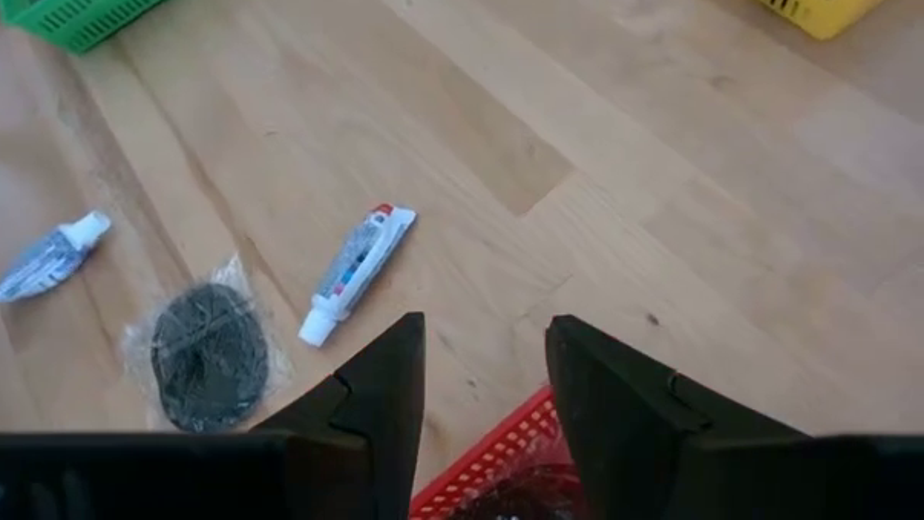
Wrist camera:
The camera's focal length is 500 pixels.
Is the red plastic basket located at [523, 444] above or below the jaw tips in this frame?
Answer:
below
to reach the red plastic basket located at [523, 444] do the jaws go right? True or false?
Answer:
true
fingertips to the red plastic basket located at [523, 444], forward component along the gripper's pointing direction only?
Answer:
9.0 centimetres
